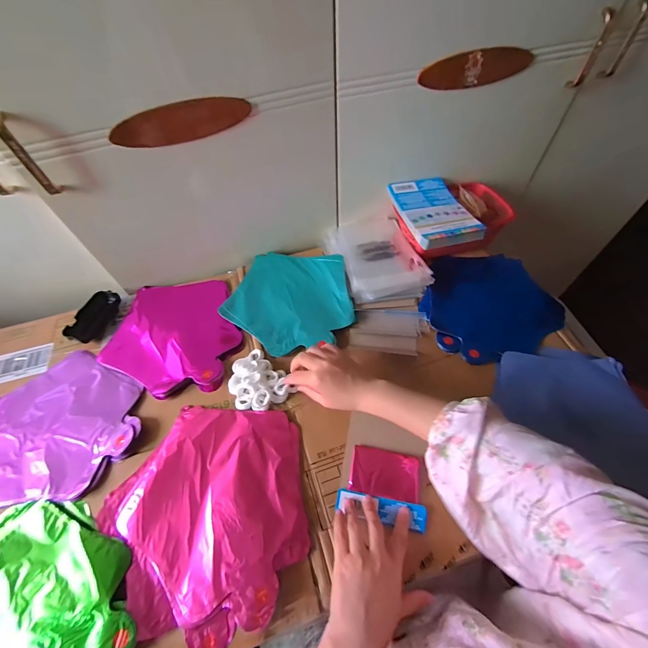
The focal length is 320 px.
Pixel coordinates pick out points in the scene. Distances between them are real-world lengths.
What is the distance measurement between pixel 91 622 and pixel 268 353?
378 mm

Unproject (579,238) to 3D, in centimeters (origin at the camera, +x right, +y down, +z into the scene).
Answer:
(92.0, -30.9, 115.4)

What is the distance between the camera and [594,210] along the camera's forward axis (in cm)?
102.5

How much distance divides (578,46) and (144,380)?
0.925 m

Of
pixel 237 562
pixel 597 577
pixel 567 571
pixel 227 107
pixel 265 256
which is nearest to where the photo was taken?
pixel 597 577

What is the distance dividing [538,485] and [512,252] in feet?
4.476

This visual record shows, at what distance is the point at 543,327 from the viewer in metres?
0.570

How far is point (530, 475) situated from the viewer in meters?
0.302

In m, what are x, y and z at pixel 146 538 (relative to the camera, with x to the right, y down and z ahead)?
(-0.227, 0.274, 0.410)

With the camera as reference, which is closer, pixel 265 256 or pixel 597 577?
pixel 597 577

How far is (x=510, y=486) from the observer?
0.319 metres

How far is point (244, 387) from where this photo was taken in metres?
0.499

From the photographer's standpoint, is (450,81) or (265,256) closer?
(450,81)

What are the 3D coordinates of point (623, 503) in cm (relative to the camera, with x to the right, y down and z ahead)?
(24.8, 14.9, 26.5)

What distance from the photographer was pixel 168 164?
58.9 cm

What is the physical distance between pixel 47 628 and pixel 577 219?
61.21 inches

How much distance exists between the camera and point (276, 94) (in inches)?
24.38

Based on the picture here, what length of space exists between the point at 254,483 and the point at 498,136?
0.853 metres

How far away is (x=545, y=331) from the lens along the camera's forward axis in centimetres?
56.6

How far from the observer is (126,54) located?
55.9cm

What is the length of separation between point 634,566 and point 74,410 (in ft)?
2.238

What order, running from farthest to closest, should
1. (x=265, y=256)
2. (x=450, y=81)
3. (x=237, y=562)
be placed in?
(x=265, y=256), (x=450, y=81), (x=237, y=562)
